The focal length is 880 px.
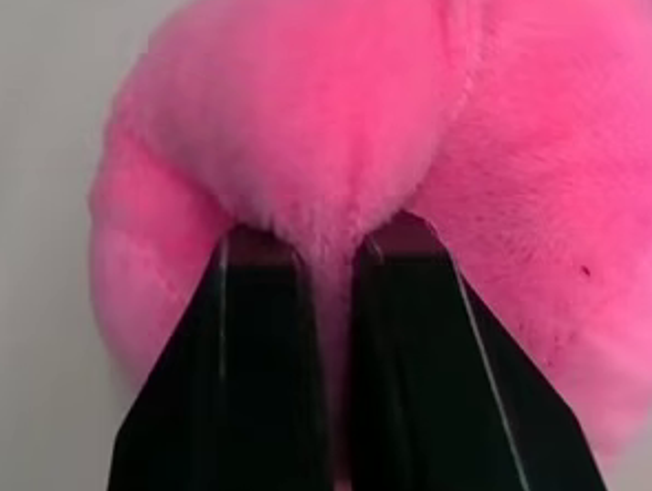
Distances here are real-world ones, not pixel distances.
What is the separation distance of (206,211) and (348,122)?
0.020m

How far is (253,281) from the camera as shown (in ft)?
0.237

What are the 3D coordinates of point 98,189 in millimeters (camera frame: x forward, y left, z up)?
(107, 29, 7)

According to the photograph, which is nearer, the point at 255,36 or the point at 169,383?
the point at 169,383

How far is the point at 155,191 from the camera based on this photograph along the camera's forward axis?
9.8cm

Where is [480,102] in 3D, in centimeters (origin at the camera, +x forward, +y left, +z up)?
(9.5, -1.7, 1.6)

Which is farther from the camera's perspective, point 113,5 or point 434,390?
point 113,5

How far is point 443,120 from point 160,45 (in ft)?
0.114

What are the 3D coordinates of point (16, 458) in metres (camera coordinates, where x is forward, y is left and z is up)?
(0.145, 0.051, -0.035)

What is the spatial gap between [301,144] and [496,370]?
2.9cm

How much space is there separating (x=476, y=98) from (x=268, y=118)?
0.024 meters

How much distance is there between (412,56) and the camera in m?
0.092

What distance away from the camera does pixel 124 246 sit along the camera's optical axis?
0.330 ft

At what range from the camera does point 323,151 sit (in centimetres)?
8.3

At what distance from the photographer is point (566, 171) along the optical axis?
9.6cm

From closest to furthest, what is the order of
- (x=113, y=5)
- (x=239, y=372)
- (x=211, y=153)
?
(x=239, y=372)
(x=211, y=153)
(x=113, y=5)

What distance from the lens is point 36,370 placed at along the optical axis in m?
0.152

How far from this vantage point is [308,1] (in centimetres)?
9.6

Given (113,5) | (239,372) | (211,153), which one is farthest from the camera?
(113,5)

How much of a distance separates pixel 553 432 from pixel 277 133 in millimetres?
37

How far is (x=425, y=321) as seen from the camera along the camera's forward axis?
7.1 centimetres

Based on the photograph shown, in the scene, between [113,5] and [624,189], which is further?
[113,5]
